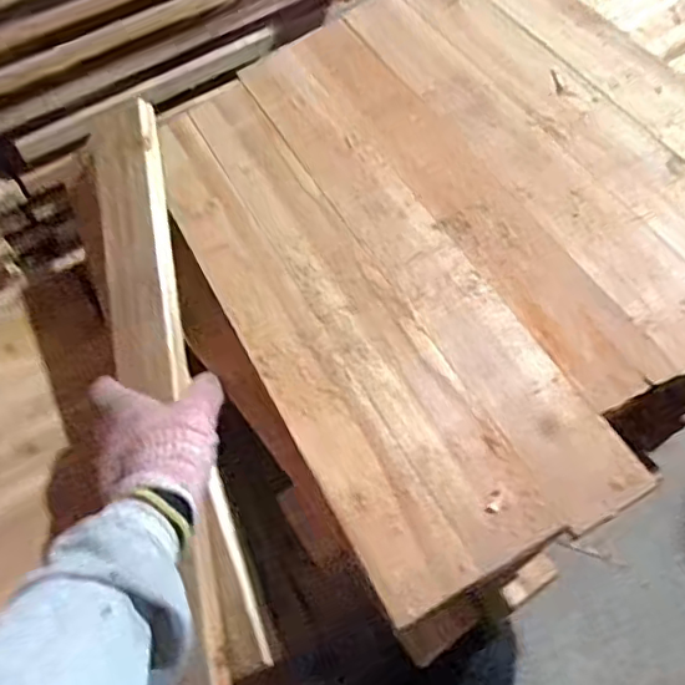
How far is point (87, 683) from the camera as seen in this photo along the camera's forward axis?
0.347 m

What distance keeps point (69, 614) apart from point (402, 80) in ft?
1.689

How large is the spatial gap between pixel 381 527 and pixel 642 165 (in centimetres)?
34.6

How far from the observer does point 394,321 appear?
0.523m

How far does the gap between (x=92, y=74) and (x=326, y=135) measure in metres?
0.238

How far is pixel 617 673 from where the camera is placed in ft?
3.611

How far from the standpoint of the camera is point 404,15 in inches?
27.39

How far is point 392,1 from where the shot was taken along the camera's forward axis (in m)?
0.711

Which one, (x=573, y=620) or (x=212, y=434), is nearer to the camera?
(x=212, y=434)

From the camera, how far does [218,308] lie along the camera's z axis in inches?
22.39

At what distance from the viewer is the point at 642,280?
500mm

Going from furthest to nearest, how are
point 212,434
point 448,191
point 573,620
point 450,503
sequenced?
point 573,620 > point 448,191 > point 212,434 > point 450,503

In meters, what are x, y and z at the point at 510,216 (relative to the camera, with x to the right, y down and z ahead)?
(0.131, -0.099, 0.551)

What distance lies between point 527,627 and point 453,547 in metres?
0.771

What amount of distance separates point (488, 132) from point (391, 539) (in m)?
0.352

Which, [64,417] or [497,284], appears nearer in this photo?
[497,284]

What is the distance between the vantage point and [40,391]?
26.64 inches

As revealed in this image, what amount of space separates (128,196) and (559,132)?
1.193 feet

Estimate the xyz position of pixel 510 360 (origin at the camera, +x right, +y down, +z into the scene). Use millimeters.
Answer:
(117, 13, 491)

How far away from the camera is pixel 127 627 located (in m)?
0.396

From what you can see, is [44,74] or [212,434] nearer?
[212,434]

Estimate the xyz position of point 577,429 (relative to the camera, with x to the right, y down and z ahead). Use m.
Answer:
(0.153, 0.056, 0.458)

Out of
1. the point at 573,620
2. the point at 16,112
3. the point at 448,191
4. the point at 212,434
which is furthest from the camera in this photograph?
the point at 573,620
